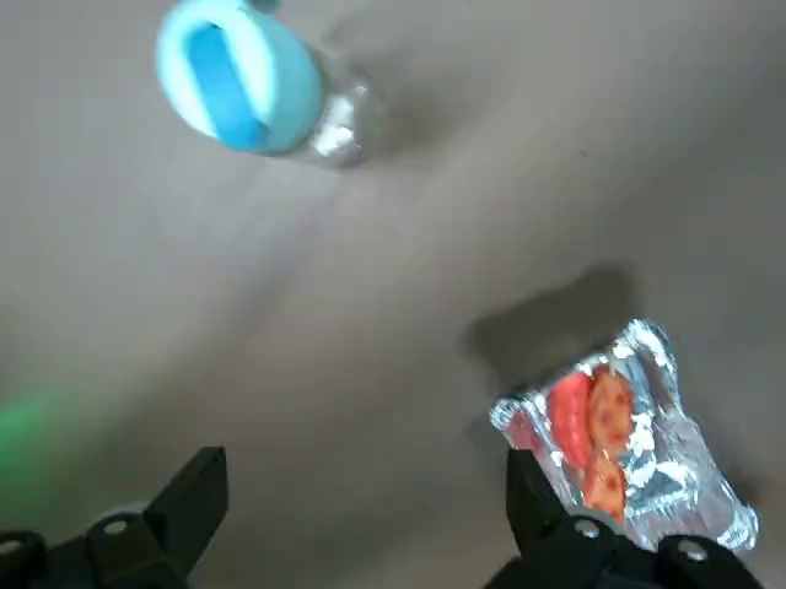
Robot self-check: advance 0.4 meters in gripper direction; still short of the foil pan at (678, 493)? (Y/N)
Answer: N.
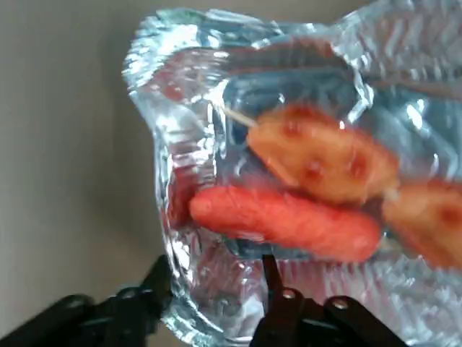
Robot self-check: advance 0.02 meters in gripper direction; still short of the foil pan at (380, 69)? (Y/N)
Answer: N.
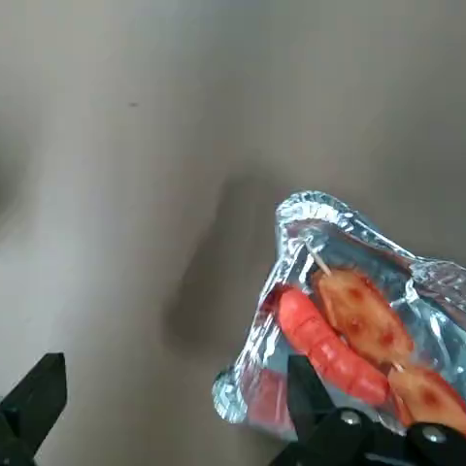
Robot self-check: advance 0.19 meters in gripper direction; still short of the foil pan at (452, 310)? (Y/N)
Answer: N.
